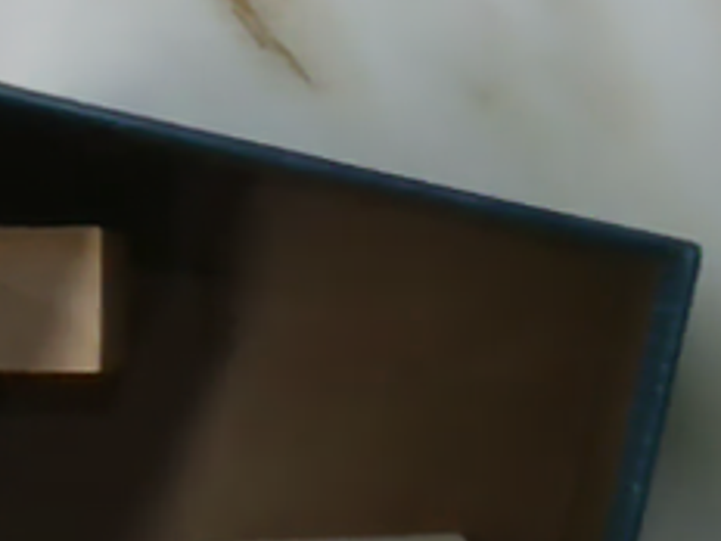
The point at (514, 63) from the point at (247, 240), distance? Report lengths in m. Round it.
~0.07 m
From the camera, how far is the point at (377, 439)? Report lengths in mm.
~314 mm
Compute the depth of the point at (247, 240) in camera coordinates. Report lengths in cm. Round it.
~32 cm
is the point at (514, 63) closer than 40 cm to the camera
yes
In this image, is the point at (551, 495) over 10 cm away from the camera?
yes
